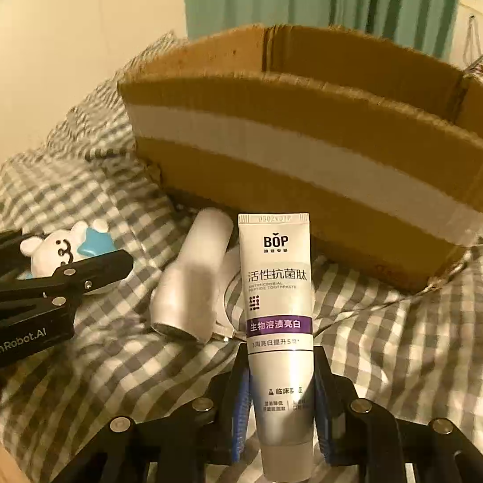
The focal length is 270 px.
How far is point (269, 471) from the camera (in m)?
0.100
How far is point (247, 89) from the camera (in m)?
0.117
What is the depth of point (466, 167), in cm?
10.1
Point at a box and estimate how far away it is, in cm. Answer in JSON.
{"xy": [356, 131], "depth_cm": 11.5}
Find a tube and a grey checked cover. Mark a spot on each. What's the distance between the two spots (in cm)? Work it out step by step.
Tube: pixel (275, 245), depth ≈ 10.2 cm
Grey checked cover: pixel (477, 363), depth ≈ 12.7 cm
Gap across the image ≈ 13.4 cm
Depth gap = 12.7 − 10.2 = 2.5 cm
Total distance = √(gap across the image² + depth gap²) = √(13.4² + 2.5²) = 13.6 cm
